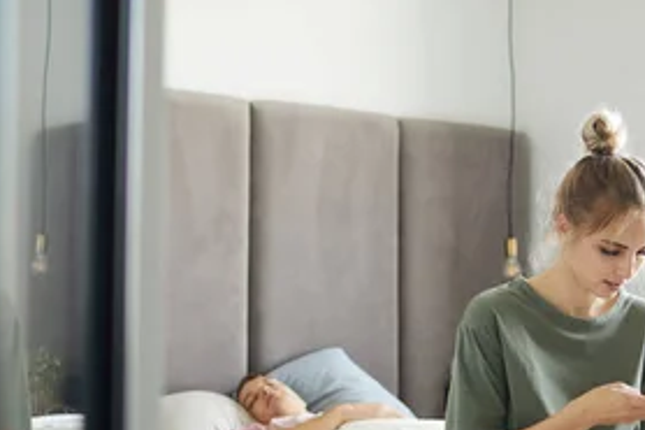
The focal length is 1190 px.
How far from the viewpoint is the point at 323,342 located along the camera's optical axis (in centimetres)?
317

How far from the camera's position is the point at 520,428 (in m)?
1.74

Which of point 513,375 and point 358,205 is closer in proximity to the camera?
point 513,375

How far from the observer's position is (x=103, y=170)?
452mm

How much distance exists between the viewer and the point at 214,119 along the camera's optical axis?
9.65 ft

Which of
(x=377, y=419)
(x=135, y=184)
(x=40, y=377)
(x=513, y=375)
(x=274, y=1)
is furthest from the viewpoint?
(x=274, y=1)

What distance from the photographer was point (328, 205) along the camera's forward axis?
3203mm

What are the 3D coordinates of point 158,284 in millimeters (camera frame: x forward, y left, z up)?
(474, 66, -28)

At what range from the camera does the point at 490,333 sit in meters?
1.75

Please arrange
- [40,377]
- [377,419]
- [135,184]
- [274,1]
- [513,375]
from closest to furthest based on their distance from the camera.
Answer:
[40,377], [135,184], [513,375], [377,419], [274,1]

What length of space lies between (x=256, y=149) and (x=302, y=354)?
55 centimetres

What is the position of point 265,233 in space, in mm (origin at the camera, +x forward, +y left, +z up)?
(3050, 147, -48)

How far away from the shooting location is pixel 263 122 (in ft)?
10.1

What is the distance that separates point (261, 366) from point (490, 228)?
978mm

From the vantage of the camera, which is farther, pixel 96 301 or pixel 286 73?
pixel 286 73

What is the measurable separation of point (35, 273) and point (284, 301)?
271cm

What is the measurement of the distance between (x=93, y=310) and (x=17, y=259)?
0.29ft

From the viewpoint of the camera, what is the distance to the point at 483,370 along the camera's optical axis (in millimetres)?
1736

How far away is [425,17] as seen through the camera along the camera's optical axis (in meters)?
3.62

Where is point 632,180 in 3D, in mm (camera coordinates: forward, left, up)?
(1807, -459, 51)

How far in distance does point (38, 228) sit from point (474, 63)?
11.3 ft

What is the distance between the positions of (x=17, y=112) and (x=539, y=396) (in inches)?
57.6

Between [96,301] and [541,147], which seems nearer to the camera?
[96,301]
